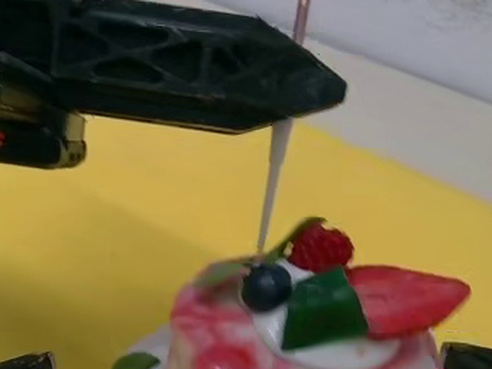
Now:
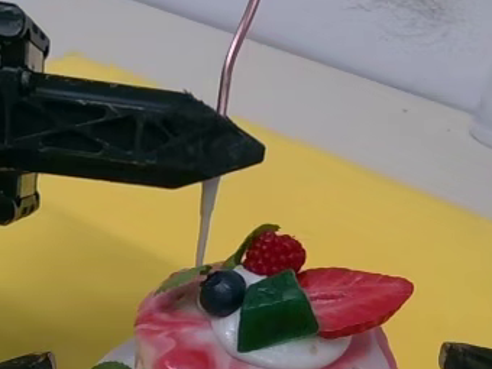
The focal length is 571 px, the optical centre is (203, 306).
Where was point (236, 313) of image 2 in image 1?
[281, 309]
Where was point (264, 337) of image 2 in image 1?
[310, 337]
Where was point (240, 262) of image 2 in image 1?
[285, 256]
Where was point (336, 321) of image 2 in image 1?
[387, 323]
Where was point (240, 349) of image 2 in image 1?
[285, 348]
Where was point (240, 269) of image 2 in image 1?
[285, 264]
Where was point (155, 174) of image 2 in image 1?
moved
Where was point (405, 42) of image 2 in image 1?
[446, 35]
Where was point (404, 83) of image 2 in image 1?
[442, 77]
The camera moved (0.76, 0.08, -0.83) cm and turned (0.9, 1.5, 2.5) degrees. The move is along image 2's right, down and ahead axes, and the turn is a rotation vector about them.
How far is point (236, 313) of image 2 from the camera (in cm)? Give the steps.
Match in image 1: (281, 309)
Lens distortion: small
Without the rotation = (281, 309) rotated by (-0.9, -1.5, -2.5) degrees = (266, 315)
Shift in x = 266 - 236 = 30 px
Pixels from centre = 266 - 203 = 63 px
Depth = (focal length * move right - pixels from centre * move ahead) / shift = (571 * 0.76 - 63 * (-0.83)) / 30 = (433.96 - (-52.29)) / 30 = 486.25 / 30 = 16.2 cm
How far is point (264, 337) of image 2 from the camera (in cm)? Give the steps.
Match in image 1: (310, 337)
Lens distortion: small
Without the rotation = (310, 337) rotated by (-0.9, -1.5, -2.5) degrees = (296, 341)
Shift in x = 296 - 264 = 32 px
Pixels from centre = 296 - 203 = 93 px
Depth = (focal length * move right - pixels from centre * move ahead) / shift = (571 * 0.76 - 93 * (-0.83)) / 32 = (433.96 - (-77.19)) / 32 = 511.15 / 32 = 16.0 cm
